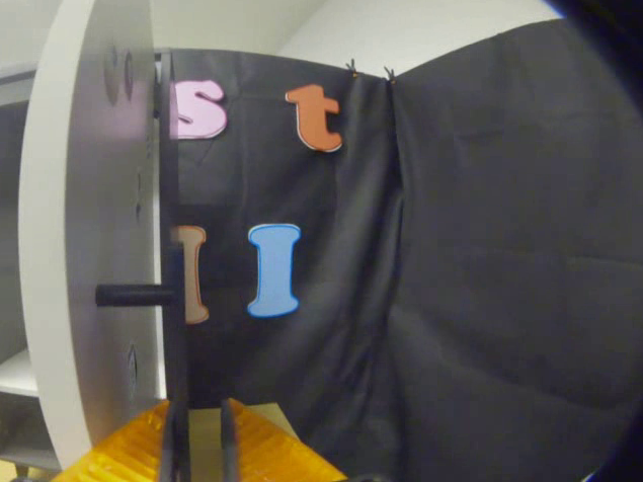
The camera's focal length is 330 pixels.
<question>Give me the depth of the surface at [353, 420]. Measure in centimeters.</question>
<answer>About 110.0 cm from the camera.</answer>
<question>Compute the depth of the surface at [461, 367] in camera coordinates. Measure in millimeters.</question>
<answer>That's 875 mm.</answer>
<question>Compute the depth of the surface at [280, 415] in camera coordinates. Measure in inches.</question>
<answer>About 35.4 in from the camera.</answer>
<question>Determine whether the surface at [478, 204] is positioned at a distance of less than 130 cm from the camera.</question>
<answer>yep</answer>
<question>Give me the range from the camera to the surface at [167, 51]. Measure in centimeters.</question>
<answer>42.8 cm or so.</answer>
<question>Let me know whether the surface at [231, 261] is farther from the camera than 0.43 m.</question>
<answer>yep</answer>
